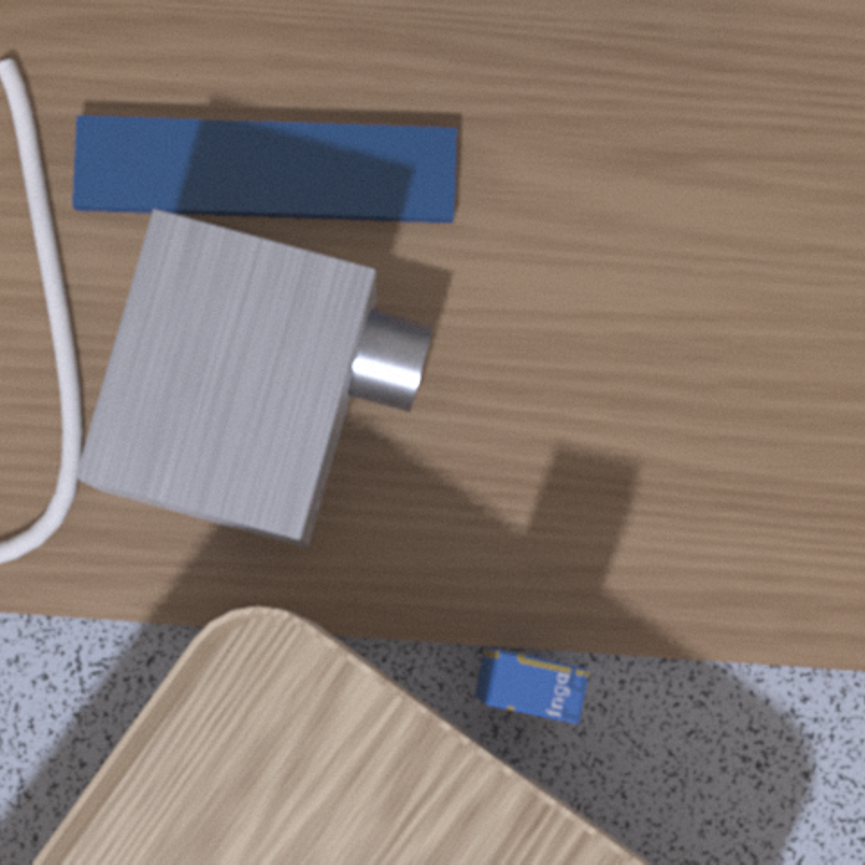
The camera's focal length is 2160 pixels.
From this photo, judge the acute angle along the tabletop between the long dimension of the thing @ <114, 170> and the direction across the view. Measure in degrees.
2
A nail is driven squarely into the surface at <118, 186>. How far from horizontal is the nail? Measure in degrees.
90
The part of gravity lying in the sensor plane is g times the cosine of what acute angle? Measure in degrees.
85
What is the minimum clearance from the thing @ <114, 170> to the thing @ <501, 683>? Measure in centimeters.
12.1
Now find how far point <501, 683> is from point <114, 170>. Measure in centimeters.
19.1
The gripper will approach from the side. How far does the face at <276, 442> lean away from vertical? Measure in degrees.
90
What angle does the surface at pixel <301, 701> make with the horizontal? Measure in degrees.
0
